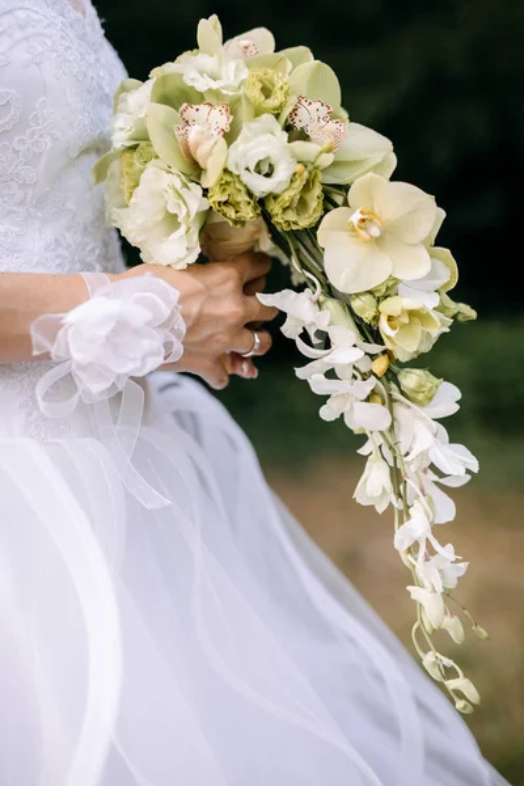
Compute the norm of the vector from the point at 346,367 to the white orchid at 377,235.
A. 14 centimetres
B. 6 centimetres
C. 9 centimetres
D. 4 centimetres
C
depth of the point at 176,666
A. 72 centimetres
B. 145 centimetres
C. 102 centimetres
C
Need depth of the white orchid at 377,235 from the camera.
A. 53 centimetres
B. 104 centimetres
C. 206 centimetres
B
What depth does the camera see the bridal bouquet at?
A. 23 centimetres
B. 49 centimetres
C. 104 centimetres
C
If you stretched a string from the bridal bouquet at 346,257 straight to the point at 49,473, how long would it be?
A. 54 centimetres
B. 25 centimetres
B
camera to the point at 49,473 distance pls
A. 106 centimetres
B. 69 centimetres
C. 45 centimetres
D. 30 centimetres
A
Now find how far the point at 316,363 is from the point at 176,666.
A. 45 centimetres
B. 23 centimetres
B
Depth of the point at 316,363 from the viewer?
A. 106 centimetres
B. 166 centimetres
A
